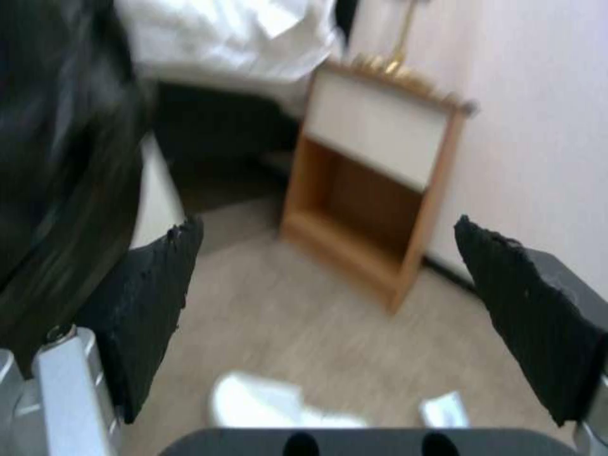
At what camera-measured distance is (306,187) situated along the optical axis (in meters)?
1.008

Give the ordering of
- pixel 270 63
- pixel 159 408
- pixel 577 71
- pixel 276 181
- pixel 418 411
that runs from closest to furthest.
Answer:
pixel 159 408, pixel 418 411, pixel 270 63, pixel 577 71, pixel 276 181

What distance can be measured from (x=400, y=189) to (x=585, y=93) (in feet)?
1.798

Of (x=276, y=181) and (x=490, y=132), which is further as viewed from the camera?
(x=276, y=181)

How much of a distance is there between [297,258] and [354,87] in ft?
1.312

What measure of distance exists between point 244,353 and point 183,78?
0.429m

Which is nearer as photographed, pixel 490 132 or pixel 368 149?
pixel 368 149

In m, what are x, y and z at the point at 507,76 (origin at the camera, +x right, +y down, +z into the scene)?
(0.640, -0.363, 0.966)

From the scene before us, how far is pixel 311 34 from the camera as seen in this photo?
2.418ft

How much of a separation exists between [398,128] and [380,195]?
376mm

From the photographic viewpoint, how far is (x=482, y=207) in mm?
1036

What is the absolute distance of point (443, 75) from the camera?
3.445 ft

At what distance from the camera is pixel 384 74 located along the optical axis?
2.510 ft

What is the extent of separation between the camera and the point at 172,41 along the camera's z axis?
0.522 m

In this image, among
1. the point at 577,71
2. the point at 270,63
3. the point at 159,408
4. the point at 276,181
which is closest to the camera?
the point at 159,408

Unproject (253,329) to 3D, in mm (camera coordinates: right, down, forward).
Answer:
(-110, 157, 646)

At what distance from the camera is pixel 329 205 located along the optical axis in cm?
117.5

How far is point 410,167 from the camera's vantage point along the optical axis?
29.76 inches

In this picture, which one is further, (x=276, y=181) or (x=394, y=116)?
(x=276, y=181)

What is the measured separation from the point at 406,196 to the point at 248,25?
0.684 metres

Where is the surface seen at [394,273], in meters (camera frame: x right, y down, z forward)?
(0.257, 0.096, 0.882)

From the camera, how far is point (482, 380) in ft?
2.409

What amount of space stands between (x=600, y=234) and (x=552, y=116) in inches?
11.51
